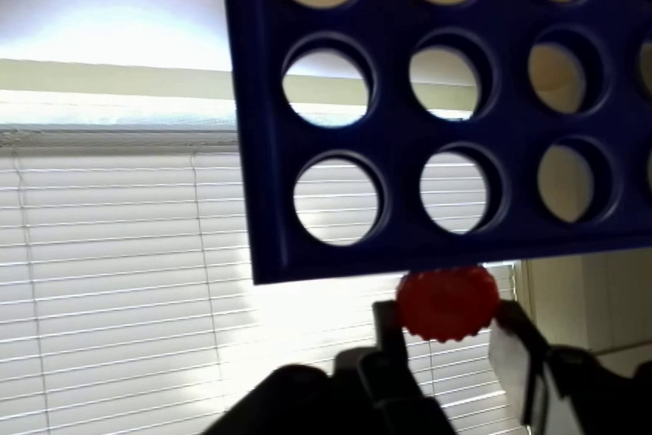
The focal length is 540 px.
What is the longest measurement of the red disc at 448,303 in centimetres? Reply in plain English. In the real world, the longest dimension of the red disc at 448,303 is about 3.1 cm.
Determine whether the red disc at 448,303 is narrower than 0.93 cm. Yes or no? no
